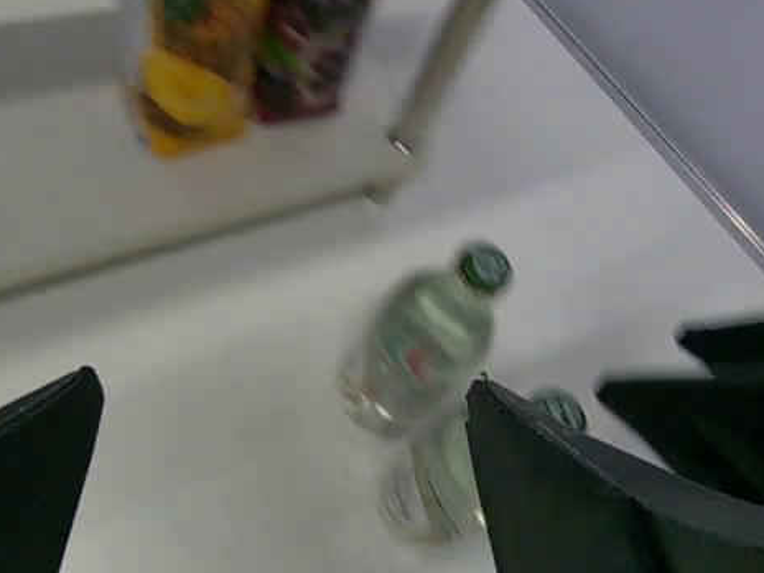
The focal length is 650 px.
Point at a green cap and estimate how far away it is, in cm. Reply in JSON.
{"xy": [483, 264], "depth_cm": 30.0}
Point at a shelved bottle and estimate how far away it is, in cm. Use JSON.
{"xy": [420, 349], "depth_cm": 33.2}
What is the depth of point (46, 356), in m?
0.407
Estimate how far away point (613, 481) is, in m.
0.086
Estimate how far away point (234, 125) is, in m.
0.424
